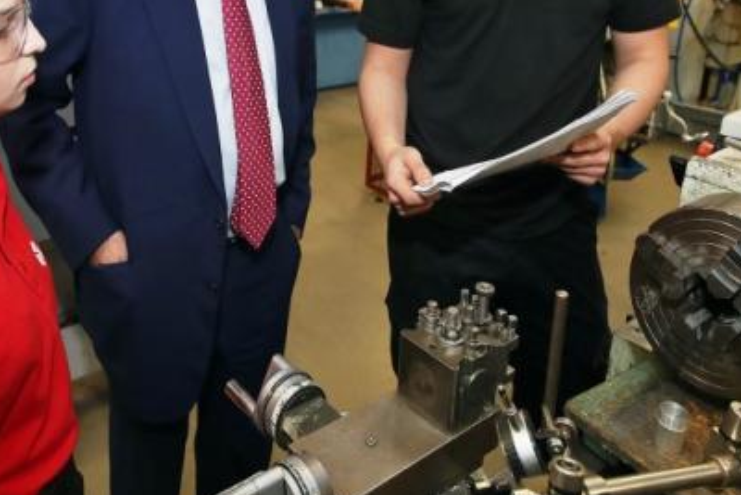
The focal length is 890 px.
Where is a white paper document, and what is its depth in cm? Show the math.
Position in the image: (528, 151)
Edges: (417, 193), (636, 97)
Apparent span = √((636 - 417)² + (193 - 97)²) = 239 px
Actual span ≈ 26.6 cm
Depth = focal length · actual span / apparent span = 890 · 26.6 / 239 = 99.1 cm
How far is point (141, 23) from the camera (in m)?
1.110
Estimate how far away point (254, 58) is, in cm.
119.2
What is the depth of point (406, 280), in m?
1.410
